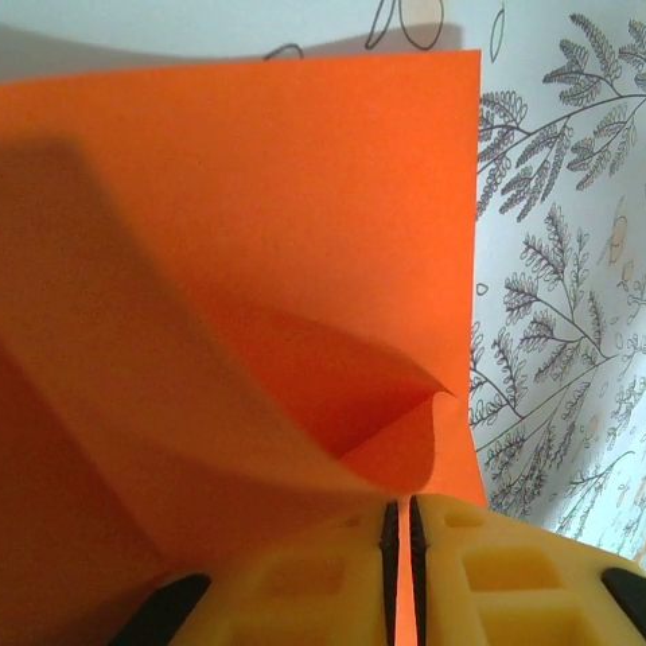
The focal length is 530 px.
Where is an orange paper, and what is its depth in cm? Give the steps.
Location: (218, 256)
Edge pixels: (216, 64), (221, 557)
Apparent size = √((221 − 216)² + (557 − 64)²) = 493 px
Real size ≈ 5.9 cm
Distance from the camera = focal length × real size / apparent size = 530 × 5.9 / 493 = 6.3 cm
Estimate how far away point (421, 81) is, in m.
0.073
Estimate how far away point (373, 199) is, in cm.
7.2
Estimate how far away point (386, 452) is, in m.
0.088
